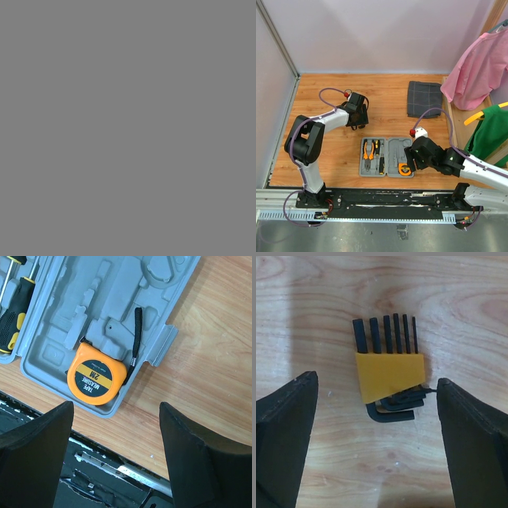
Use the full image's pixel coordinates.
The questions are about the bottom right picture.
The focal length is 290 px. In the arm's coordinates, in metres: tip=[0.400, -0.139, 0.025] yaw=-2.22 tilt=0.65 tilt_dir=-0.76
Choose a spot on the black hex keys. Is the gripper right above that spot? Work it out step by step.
Black hex keys: pixel (390, 374)
Where the gripper would land: (375, 379)
Gap right in the picture: about 0.008 m
Gap up in the picture: about 0.002 m
Picture right, in the arm's axes = (cos(yaw), sin(yaw)) = (cos(-2.22), sin(-2.22)) = (-0.605, -0.797)
Picture up, in the arm's axes = (-sin(yaw), cos(yaw)) = (0.797, -0.605)
Move = gap right * picture right + gap up * picture up = 0.008 * (-0.605, -0.797) + 0.002 * (0.797, -0.605) = (-0.003, -0.008) m
New position = tip + move = (0.400, -0.139) + (-0.003, -0.008) = (0.397, -0.147) m
Distance to move = sqrt((-0.003)^2 + (-0.008)^2) = 0.009 m
Lined up (within 0.02 m)? 0.009 < 0.02, so yes
